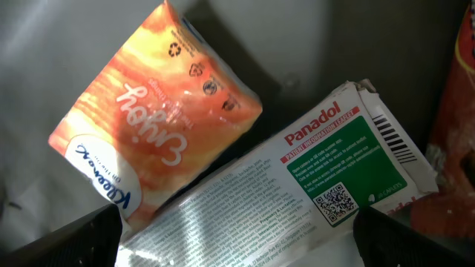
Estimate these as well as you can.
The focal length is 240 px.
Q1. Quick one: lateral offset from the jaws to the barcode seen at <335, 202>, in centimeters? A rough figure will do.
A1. Close to 4cm to the right.

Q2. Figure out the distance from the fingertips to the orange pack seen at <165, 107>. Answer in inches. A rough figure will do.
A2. roughly 2in

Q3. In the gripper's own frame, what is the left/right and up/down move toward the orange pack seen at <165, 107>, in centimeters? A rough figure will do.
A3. Shift 2cm to the left and 4cm up.

